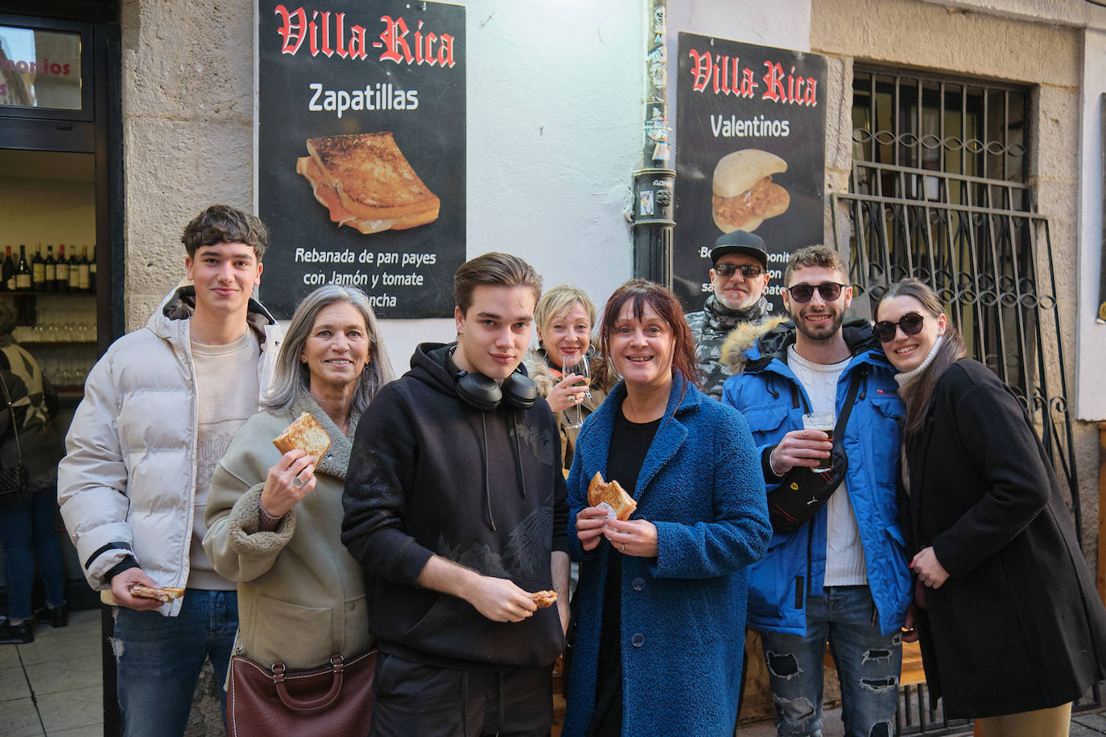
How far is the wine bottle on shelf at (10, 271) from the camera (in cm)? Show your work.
Edges: (8, 245), (9, 291)
True span ≈ 35.1 cm
Span in pixels = √((9 - 8)² + (291 - 245)²) = 46 px
Focal length ≈ 800 px
Depth = focal length × true span / span in pixels = 800 × 35.1 / 46 = 610.4 cm
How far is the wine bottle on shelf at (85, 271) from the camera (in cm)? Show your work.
Edges: (84, 245), (84, 291)
True span ≈ 36.3 cm
Span in pixels = 291 - 245 = 46 px
Depth = focal length × true span / span in pixels = 800 × 36.3 / 46 = 631.3 cm
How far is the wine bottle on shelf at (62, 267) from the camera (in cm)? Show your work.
Edges: (62, 243), (62, 291)
True span ≈ 37.7 cm
Span in pixels = 291 - 243 = 48 px
Depth = focal length × true span / span in pixels = 800 × 37.7 / 48 = 628.3 cm
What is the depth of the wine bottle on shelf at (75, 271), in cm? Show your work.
Edges: (74, 246), (74, 291)
True span ≈ 34.9 cm
Span in pixels = 291 - 246 = 45 px
Depth = focal length × true span / span in pixels = 800 × 34.9 / 45 = 620.4 cm
